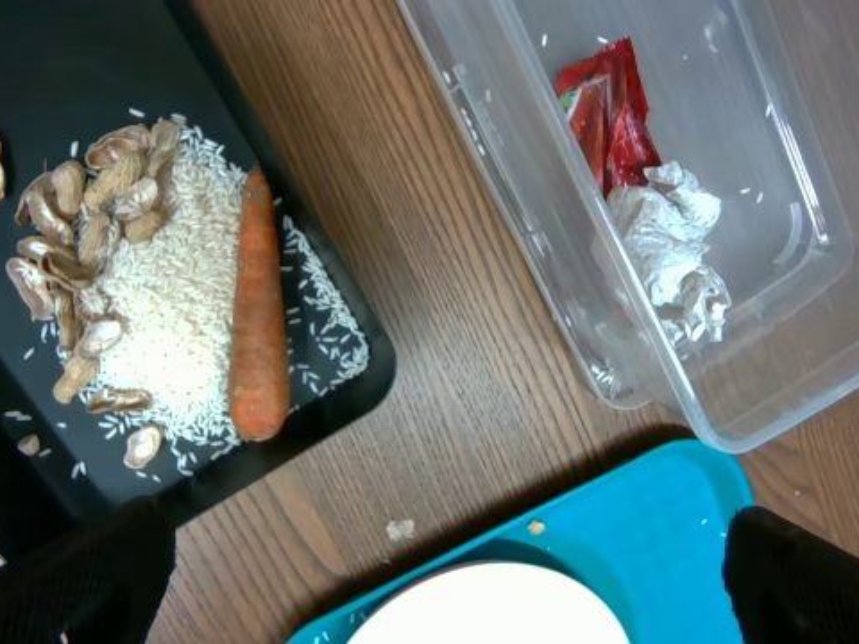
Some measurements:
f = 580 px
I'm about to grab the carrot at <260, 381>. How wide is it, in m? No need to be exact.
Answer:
It's about 0.02 meters across.
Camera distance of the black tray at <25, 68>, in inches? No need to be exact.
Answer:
I'd estimate 10 inches.
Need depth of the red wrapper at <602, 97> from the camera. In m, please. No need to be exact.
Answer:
The camera is 0.29 meters from the red wrapper at <602, 97>.
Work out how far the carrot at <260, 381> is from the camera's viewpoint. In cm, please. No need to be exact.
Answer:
Estimated at 26 centimeters.
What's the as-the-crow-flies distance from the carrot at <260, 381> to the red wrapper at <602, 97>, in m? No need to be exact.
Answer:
About 0.22 meters, straight-line.
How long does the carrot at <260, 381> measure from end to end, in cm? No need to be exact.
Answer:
Probably 12 centimeters.
